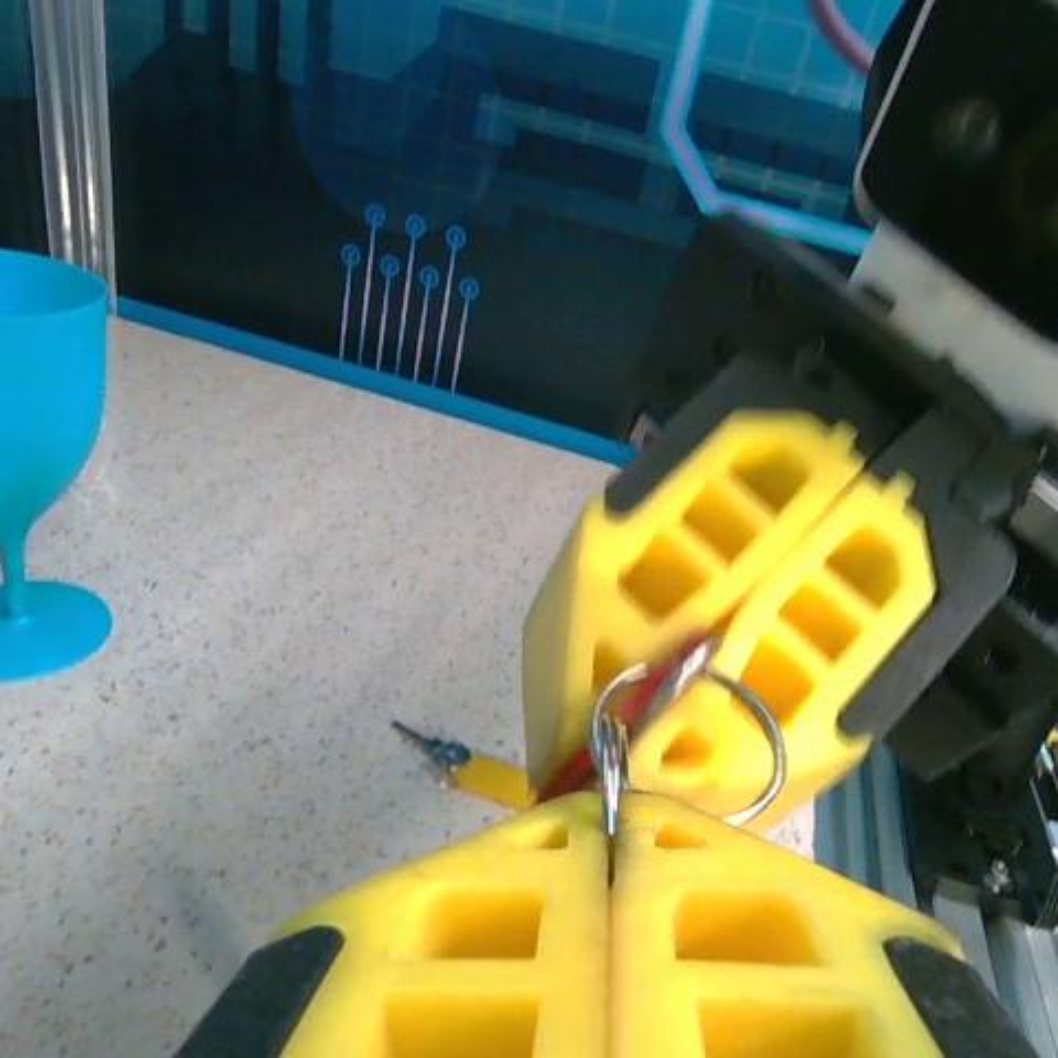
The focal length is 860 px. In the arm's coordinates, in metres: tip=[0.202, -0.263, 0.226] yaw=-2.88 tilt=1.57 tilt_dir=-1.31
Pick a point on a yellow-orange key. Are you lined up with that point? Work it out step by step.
Yellow-orange key: pixel (481, 772)
Where the gripper would land if it went straight down: below the image
Offset right in the image ~ -0.016 m
Offset up in the image ~ 0.222 m
Image right, in the arm's axes = (cos(yaw), sin(yaw)) = (cos(-2.88), sin(-2.88)) = (-0.966, -0.259)
Image up, in the arm's axes = (-sin(yaw), cos(yaw)) = (0.259, -0.966)
Move = offset right * image right + offset up * image up = -0.016 * (-0.966, -0.259) + 0.222 * (0.259, -0.966) = (0.073, -0.210) m
Target = tip + move = (0.202, -0.263) + (0.073, -0.210) = (0.275, -0.473) m
Length of the move = sqrt(0.073**2 + (-0.210)**2) = 0.222 m
Lined up (within 0.02 m)? 0.222 >= 0.02, so no
